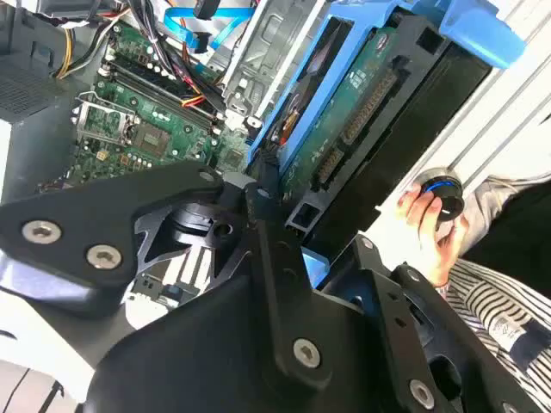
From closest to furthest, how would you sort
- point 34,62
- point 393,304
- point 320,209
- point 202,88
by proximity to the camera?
point 393,304 → point 320,209 → point 202,88 → point 34,62

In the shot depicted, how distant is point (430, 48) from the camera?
0.315 ft

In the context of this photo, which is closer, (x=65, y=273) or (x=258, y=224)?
(x=65, y=273)

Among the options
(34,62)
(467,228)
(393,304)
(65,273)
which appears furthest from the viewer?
(467,228)

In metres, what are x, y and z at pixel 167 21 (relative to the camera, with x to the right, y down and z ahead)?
(-0.081, -0.140, 0.258)

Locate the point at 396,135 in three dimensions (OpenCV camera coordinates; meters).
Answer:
(0.038, -0.022, 0.106)

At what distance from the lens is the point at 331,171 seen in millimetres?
115

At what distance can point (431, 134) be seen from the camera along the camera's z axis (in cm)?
10.5

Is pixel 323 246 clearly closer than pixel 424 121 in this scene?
No

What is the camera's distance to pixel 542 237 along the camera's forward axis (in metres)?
0.70

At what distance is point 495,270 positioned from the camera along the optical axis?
2.492 ft

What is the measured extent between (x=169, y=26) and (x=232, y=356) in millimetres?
265

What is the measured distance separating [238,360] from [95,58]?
0.47m

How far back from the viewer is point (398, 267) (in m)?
0.12

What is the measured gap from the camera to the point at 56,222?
6.7cm

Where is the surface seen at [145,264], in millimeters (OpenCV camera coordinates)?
(-37, 17, 98)

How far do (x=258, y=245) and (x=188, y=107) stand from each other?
1.266 feet

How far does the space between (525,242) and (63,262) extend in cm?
87.8

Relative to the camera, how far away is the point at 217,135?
44.6 centimetres

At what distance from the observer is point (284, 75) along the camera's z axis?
0.946ft

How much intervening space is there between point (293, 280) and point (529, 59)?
503mm

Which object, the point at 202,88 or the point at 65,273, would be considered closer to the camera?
the point at 65,273

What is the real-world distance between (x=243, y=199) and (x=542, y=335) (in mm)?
793
